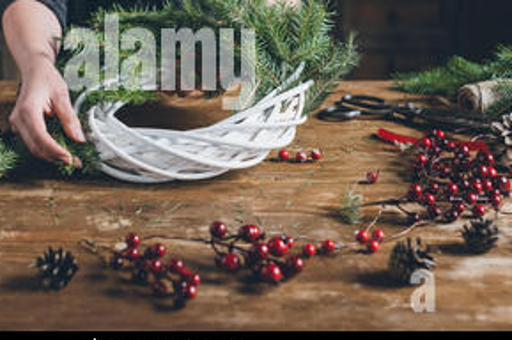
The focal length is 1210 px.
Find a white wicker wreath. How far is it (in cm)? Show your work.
Location: (195, 144)
Edge pixels: (98, 153), (305, 119)
Size in the image = √((305 − 98)² + (153 − 119)²) = 210 px
True size ≈ 20.4 cm
Distance = focal length × true size / size in the image = 1210 × 20.4 / 210 = 117.5 cm
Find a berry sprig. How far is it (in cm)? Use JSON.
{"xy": [454, 185], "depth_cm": 116.8}
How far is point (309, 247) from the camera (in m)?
1.068
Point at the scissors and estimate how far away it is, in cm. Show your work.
Location: (403, 114)
Edge pixels: (321, 110), (488, 123)
Size in the image = √((488 − 321)² + (123 − 110)²) = 168 px
True size ≈ 19.5 cm
Distance = focal length × true size / size in the image = 1210 × 19.5 / 168 = 140.4 cm
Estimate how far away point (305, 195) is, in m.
1.193
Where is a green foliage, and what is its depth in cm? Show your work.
Location: (231, 13)
Edge pixels: (61, 59), (351, 38)
Size in the image = √((351 − 61)² + (59 − 38)²) = 291 px
True size ≈ 30.4 cm
Distance = focal length × true size / size in the image = 1210 × 30.4 / 291 = 126.4 cm
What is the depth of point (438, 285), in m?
1.027
